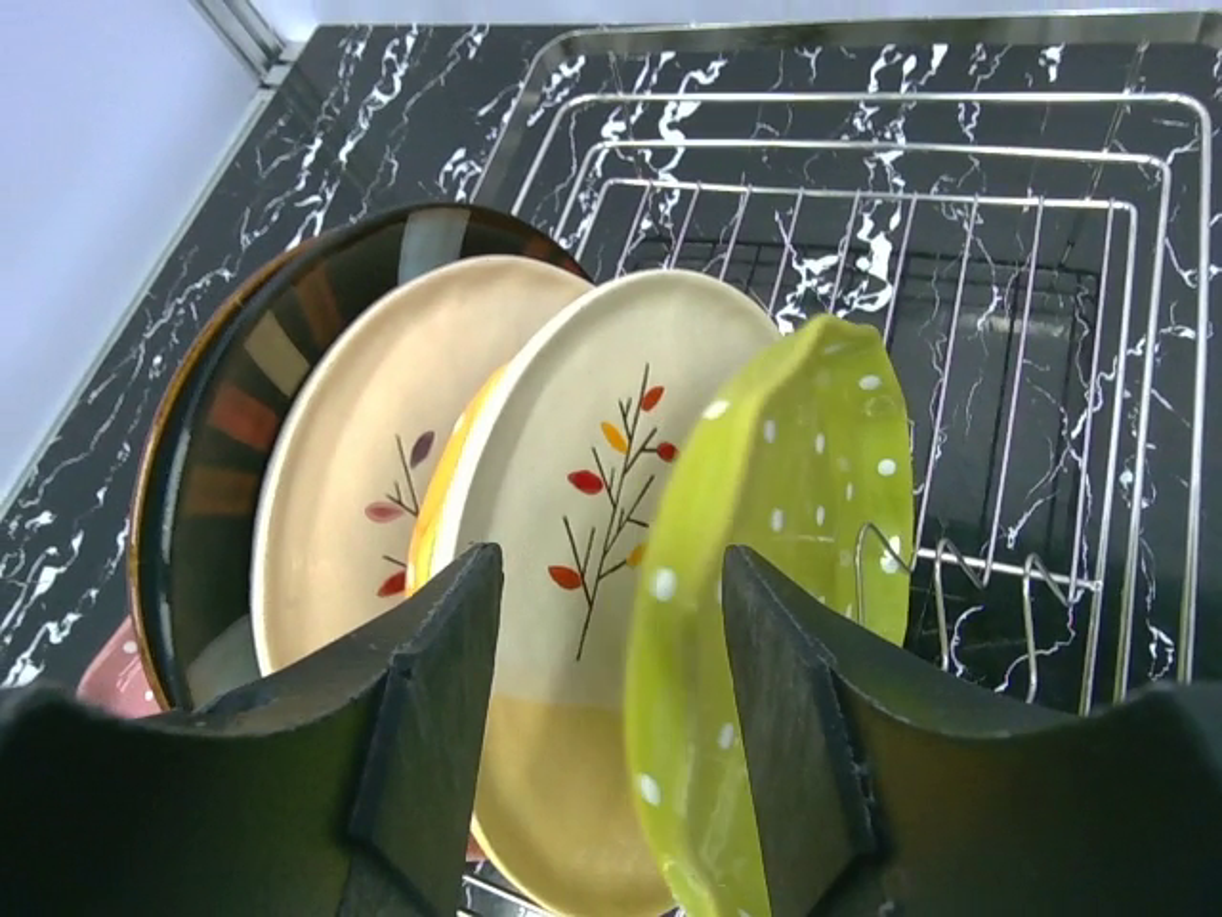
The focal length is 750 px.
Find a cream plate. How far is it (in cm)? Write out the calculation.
Location: (358, 447)
Endpoints: (256, 648), (497, 256)
Span in pixels = √((497 − 256)² + (648 − 256)²) = 460 px
Real span ≈ 14.0 cm
Depth = focal length × real span ÷ span in pixels = 750 × 14.0 ÷ 460 = 22.8 cm
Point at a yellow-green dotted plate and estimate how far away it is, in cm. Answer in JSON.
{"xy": [795, 459], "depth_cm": 22.1}
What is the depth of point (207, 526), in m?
0.185
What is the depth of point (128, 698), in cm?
41.3
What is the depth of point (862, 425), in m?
0.258
